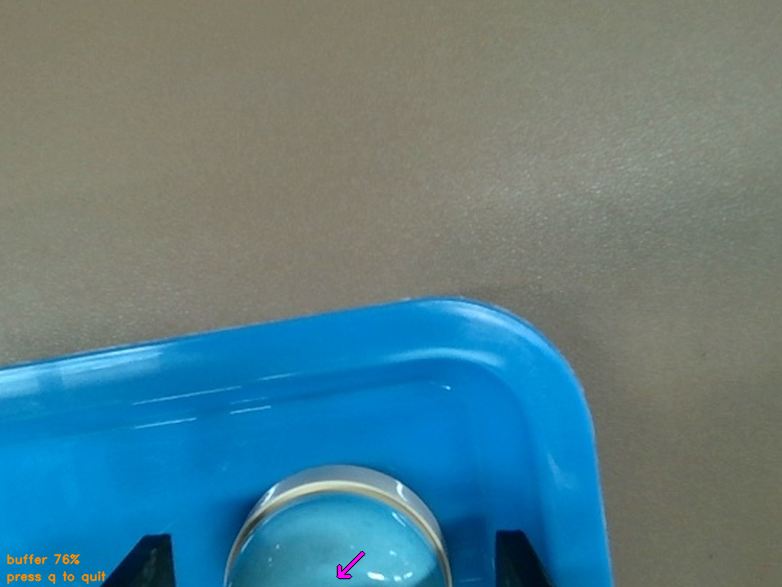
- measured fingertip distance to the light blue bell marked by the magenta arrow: 1.4 inches
